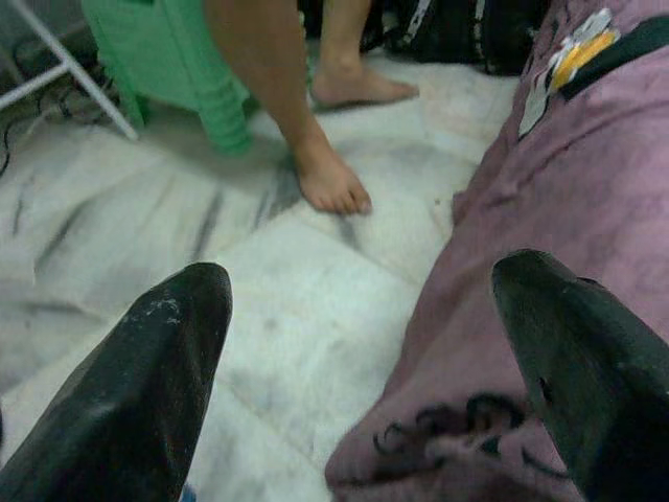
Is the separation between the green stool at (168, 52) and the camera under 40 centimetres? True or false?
False.
